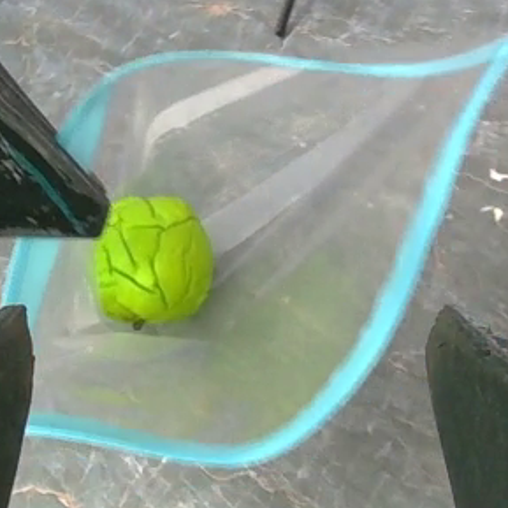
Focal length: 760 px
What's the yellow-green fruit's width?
Probably around 63 millimetres.

